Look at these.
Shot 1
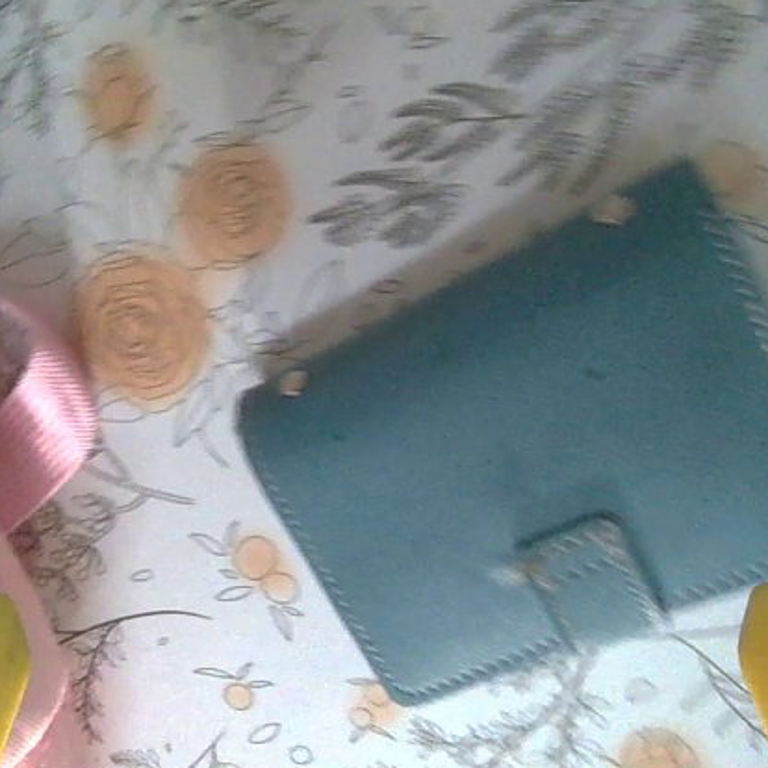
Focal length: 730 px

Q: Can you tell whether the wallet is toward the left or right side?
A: right
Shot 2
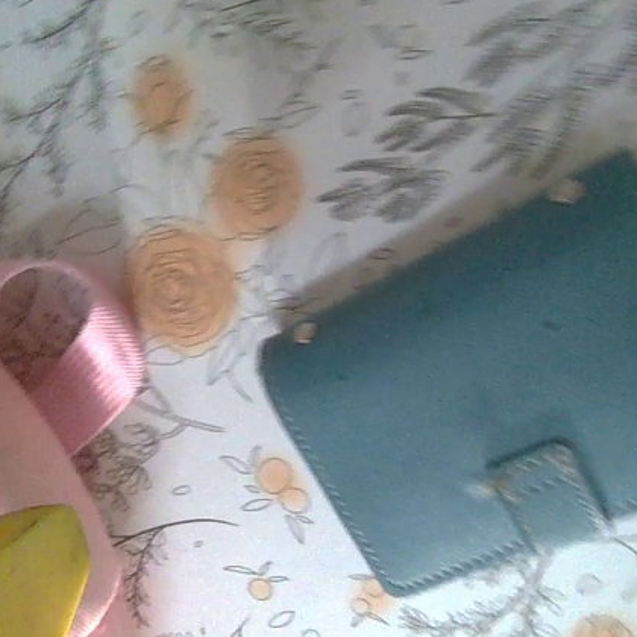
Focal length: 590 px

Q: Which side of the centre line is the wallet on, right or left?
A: right
